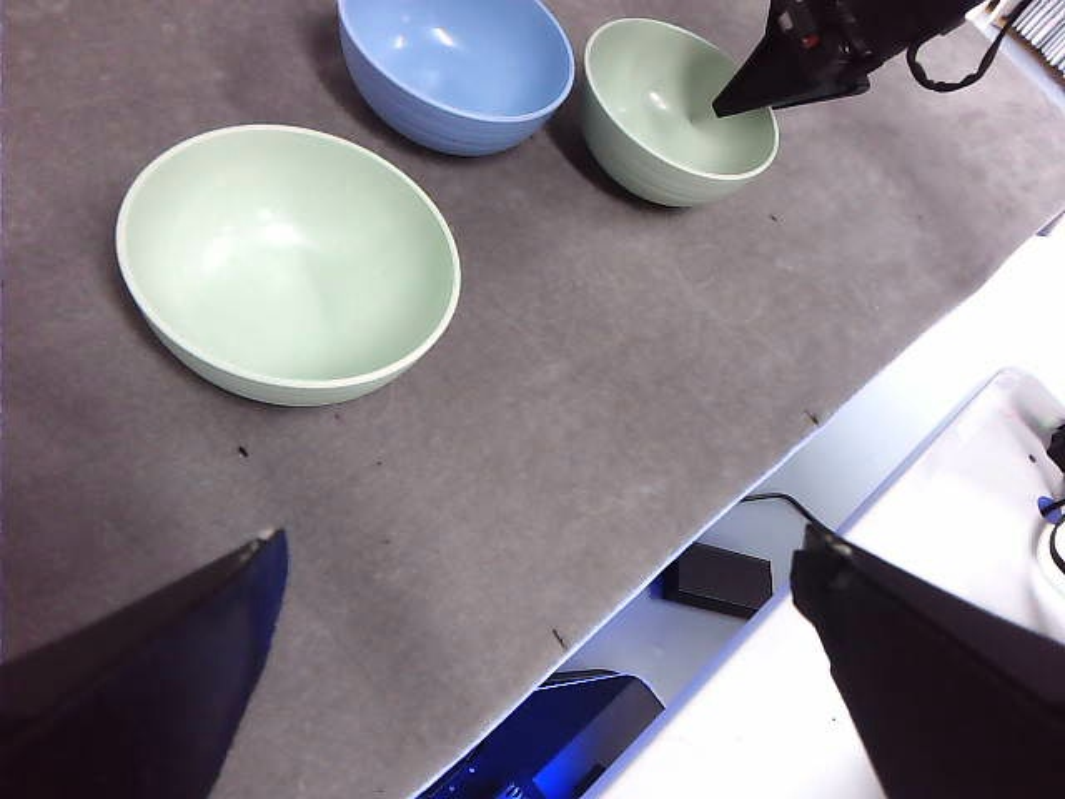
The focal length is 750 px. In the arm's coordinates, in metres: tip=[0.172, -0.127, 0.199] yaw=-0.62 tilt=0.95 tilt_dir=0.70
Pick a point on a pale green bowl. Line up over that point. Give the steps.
Pale green bowl: pixel (290, 265)
Where the gripper would land: (380, 725)
Error right in the image ≈ -0.067 m
Error up in the image ≈ 0.204 m
Image right, in the arm's axes = (cos(yaw), sin(yaw)) = (cos(-0.62), sin(-0.62)) = (0.814, -0.581)
Image up, in the arm's axes = (-sin(yaw), cos(yaw)) = (0.581, 0.814)
Move = error right · image right + error up · image up = -0.067 · (0.814, -0.581) + 0.204 · (0.581, 0.814) = (0.064, 0.205) m
Target = tip + move = (0.172, -0.127) + (0.064, 0.205) = (0.236, 0.078) m
Length of the move = √(0.064² + 0.205²) = 0.215 m
Lined up to begin with (within 0.02 m)? 0.215 ≥ 0.02, so no
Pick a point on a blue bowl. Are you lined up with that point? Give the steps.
Blue bowl: pixel (463, 75)
Where the gripper would land: (380, 725)
Error right in the image ≈ 0.010 m
Error up in the image ≈ 0.388 m
Image right, in the arm's axes = (cos(yaw), sin(yaw)) = (cos(-0.62), sin(-0.62)) = (0.814, -0.581)
Image up, in the arm's axes = (-sin(yaw), cos(yaw)) = (0.581, 0.814)
Move = error right · image right + error up · image up = 0.010 · (0.814, -0.581) + 0.388 · (0.581, 0.814) = (0.234, 0.310) m
Target = tip + move = (0.172, -0.127) + (0.234, 0.310) = (0.406, 0.183) m
Length of the move = √(0.234² + 0.310²) = 0.388 m
Lined up (within 0.02 m)? 0.388 ≥ 0.02, so no
